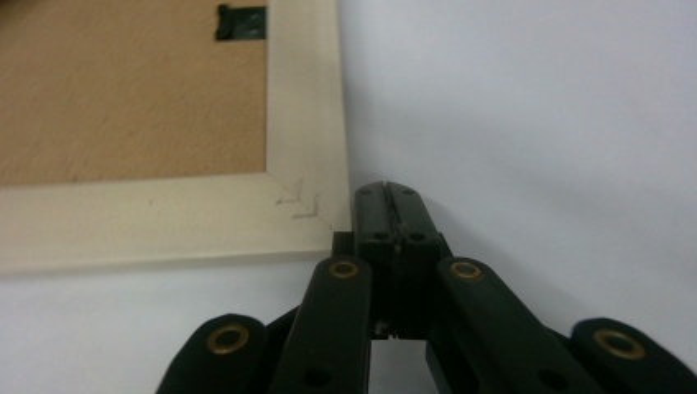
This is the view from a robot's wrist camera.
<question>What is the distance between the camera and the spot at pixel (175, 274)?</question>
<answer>Approx. 11.3 cm.</answer>
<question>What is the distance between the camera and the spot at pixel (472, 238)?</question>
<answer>Approx. 11.5 cm.</answer>
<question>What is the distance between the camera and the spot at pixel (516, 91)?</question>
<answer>Approx. 13.3 cm.</answer>
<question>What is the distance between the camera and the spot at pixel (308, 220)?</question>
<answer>Approx. 11.6 cm.</answer>
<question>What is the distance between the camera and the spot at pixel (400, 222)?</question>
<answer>Approx. 8.4 cm.</answer>
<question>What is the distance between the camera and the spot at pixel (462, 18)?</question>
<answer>Approx. 14.4 cm.</answer>
